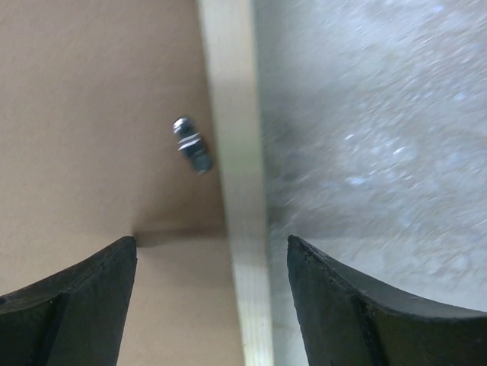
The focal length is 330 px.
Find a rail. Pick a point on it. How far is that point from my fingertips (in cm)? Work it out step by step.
Where the fingertips would meet: pixel (207, 243), depth ≈ 14.8 cm
Rail: pixel (232, 114), depth ≈ 12.9 cm
Ahead = object depth - fingertip depth = 12.9 - 14.8 = -1.9 cm
Right of the fingertips ≈ 1.0 cm
Down from the fingertips ≈ -5.3 cm
Distance = √(ahead² + right² + down²) = √((-1.9)² + 1.0² + (-5.3)²) = 5.7 cm
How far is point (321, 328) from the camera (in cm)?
10.0
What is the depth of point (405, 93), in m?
0.118
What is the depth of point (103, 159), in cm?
14.8
